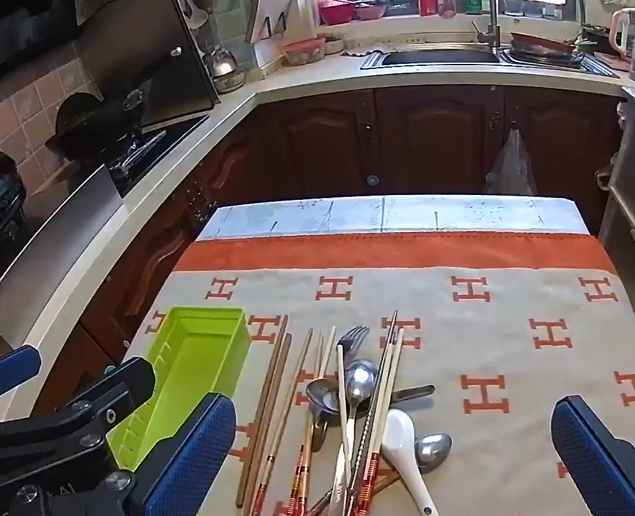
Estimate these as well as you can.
Prompt: Estimate the true distance between the spot at pixel 358,77 and the spot at pixel 336,268.
Response: 678mm

Prompt: Estimate the camera's range to the spot at pixel 311,72.
Response: 1128mm

Prompt: Could you estimate how far the spot at pixel 298,193 is from the camera?
Response: 1265mm

Prompt: the depth at the spot at pixel 358,77?
Response: 969mm

Prompt: What's the difference between how far the spot at pixel 336,268 is and how far the spot at pixel 309,464 is from the camera?
Response: 207mm

Prompt: What's the depth to the spot at pixel 295,12?
Response: 1246mm

Prompt: What's the camera's distance to the spot at pixel 200,364?
Response: 454mm

